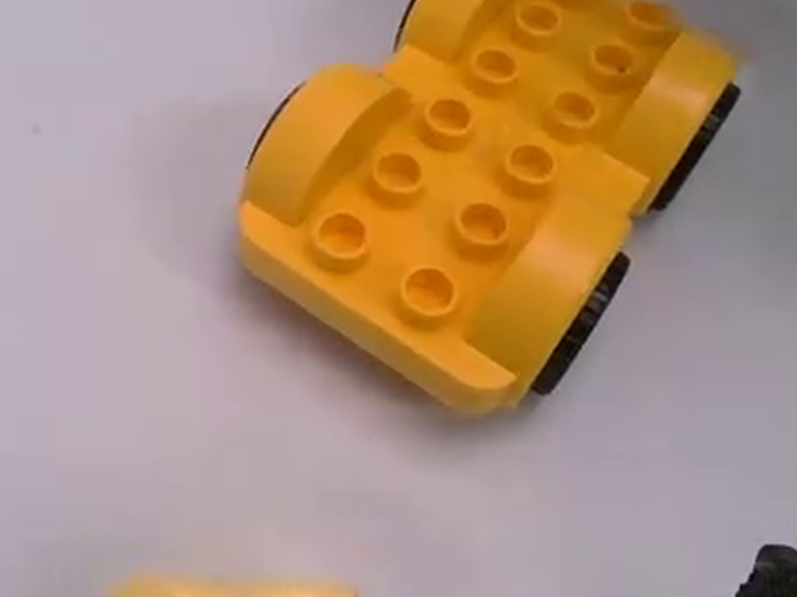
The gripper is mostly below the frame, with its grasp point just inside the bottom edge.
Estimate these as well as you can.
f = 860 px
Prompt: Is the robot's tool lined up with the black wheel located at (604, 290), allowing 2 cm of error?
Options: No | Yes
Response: No

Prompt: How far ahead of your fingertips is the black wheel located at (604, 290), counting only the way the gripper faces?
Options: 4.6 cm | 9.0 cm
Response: 4.6 cm

